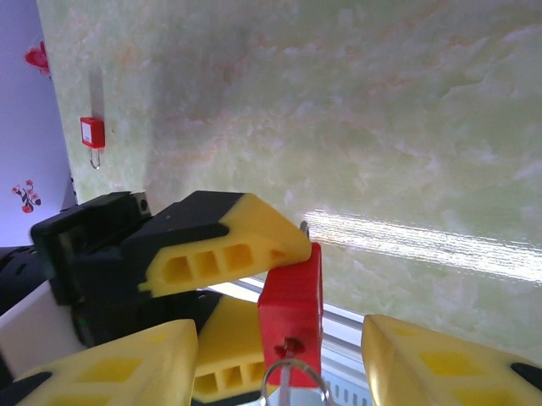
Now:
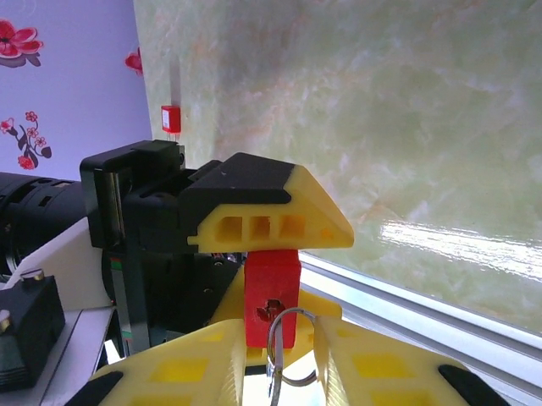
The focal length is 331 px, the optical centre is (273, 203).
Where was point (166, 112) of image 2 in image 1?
[87, 126]
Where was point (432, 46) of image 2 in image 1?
[368, 110]
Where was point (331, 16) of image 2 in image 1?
[276, 64]
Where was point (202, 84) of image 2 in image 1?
[132, 101]
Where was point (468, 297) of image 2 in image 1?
[396, 316]
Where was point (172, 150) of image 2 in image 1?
moved
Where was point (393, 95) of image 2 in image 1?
[334, 145]
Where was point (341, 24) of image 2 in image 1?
[286, 73]
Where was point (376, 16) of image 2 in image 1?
[319, 73]
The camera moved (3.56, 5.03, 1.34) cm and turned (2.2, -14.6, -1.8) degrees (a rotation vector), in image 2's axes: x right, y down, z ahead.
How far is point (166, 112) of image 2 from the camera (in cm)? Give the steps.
Match in image 1: (87, 126)
Lens distortion: small
Corrected for the turn = (87, 126) rotated by (-2.2, 14.6, 1.8) degrees = (189, 142)
Parallax in y = 142 − 112 = 30 px
Pixels from centre = 142 − 203 = -61 px
Depth = (focal length × move down − pixels from centre × move ahead) / parallax = (331 × 5.03 − (-61) × 1.34) / 30 = (1664.93 − (-81.74)) / 30 = 1746.67 / 30 = 58.2 cm
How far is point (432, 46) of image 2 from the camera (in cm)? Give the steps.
Match in image 1: (368, 110)
Lens distortion: small
Corrected for the turn = (368, 110) rotated by (-2.2, 14.6, 1.8) degrees = (470, 118)
Parallax in y = 118 − 46 = 72 px
Pixels from centre = 118 − 203 = -85 px
Depth = (focal length × move down − pixels from centre × move ahead) / parallax = (331 × 5.03 − (-85) × 1.34) / 72 = (1664.93 − (-113.9)) / 72 = 1778.83 / 72 = 24.7 cm
